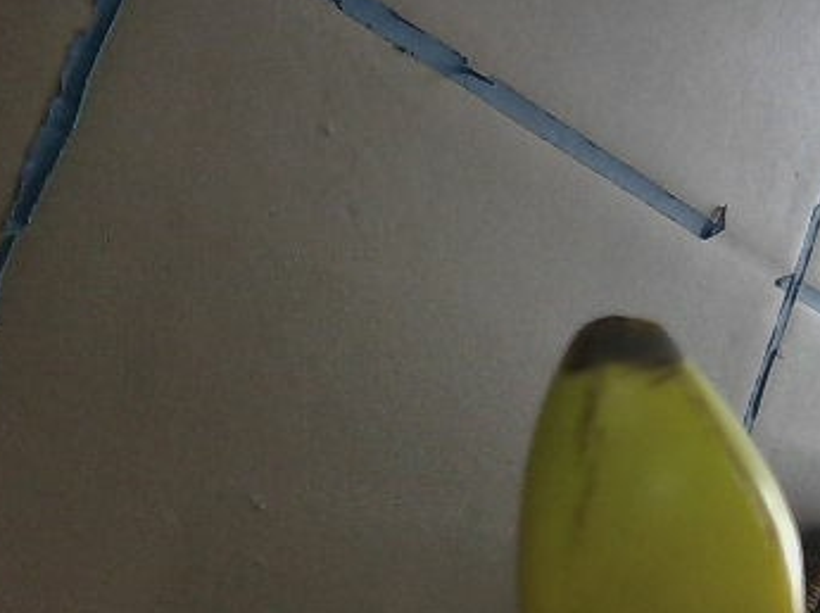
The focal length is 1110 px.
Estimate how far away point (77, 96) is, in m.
0.297
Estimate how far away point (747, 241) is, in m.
0.555
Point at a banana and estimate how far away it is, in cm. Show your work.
Pixel: (659, 542)
Edge pixels: (520, 587), (798, 582)
Size in pixels = √((798 − 520)² + (587 − 582)²) = 278 px
Real size ≈ 3.5 cm
Distance = focal length × real size ÷ size in pixels = 1110 × 3.5 ÷ 278 = 14.0 cm
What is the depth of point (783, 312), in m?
0.593
